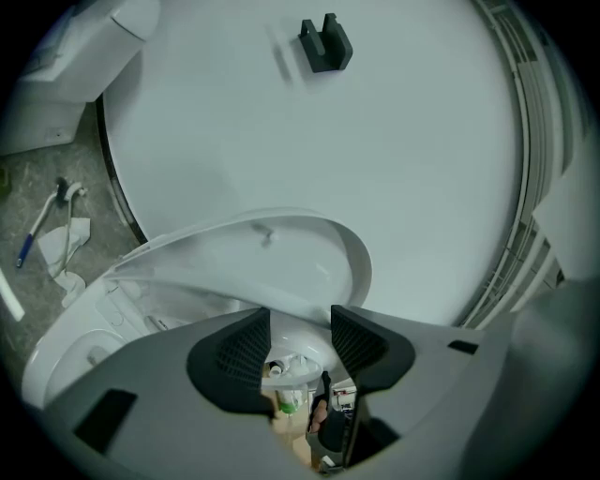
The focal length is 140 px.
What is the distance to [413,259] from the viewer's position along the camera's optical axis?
0.54 meters

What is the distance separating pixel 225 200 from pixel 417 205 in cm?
69.5

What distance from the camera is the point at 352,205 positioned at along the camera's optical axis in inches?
17.47

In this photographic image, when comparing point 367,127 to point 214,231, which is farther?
point 367,127

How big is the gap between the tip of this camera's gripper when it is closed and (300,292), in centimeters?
19.3

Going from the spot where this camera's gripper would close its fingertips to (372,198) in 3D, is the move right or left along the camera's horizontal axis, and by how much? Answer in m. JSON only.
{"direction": "right", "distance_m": 0.236}

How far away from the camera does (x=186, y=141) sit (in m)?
0.33

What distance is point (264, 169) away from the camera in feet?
1.28

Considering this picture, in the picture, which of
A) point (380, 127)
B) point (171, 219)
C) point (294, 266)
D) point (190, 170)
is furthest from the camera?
point (171, 219)

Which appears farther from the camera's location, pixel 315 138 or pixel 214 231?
pixel 315 138

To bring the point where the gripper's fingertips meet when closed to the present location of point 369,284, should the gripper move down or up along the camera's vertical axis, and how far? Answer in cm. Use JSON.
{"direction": "down", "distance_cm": 4.3}

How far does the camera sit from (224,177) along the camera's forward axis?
399 millimetres

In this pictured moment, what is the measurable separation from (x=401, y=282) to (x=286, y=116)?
80.3 cm

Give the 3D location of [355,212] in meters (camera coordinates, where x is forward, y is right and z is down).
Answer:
(0.455, 0.191, -0.095)

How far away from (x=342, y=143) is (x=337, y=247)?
0.31 m

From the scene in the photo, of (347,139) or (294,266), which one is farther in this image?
(347,139)

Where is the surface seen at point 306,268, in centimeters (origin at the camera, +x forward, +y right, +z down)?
(27.2, 1.3, 5.5)

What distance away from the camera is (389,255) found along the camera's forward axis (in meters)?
0.53

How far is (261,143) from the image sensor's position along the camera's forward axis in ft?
1.16

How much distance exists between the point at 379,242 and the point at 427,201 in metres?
0.26

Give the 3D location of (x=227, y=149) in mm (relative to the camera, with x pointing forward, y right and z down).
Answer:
(357, -217, -274)

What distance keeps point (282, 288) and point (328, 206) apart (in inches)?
11.60

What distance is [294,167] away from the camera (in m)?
0.39

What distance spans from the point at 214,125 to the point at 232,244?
39.4 centimetres

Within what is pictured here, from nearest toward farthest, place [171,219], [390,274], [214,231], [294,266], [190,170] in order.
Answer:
[214,231] → [294,266] → [190,170] → [171,219] → [390,274]

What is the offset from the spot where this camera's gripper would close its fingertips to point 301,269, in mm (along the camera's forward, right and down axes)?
(161, -4, 3)

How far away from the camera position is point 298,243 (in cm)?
24.7
